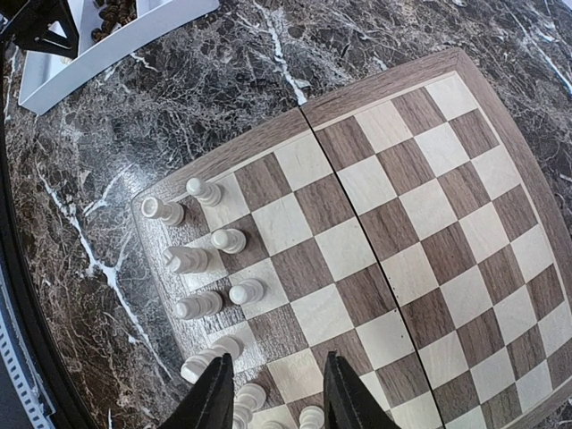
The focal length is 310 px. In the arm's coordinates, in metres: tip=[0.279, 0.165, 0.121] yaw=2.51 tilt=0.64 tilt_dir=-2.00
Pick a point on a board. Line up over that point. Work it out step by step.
Board: at (273, 357)
Spot straight below the gripper: (301, 326)
Error right in the image ≈ -0.018 m
Error up in the image ≈ -0.021 m
Image right, in the arm's axes = (cos(yaw), sin(yaw)) = (cos(2.51), sin(2.51)) = (-0.807, 0.590)
Image up, in the arm's axes = (-sin(yaw), cos(yaw)) = (-0.590, -0.807)
Move = error right · image right + error up · image up = -0.018 · (-0.807, 0.590) + (-0.021) · (-0.590, -0.807) = (0.027, 0.006) m
New position = tip + move = (0.279, 0.165) + (0.027, 0.006) = (0.306, 0.171) m
Distance to move = √(0.027² + 0.006²) = 0.028 m
Lined up before moving (within 0.02 m)? 0.028 ≥ 0.02, so no
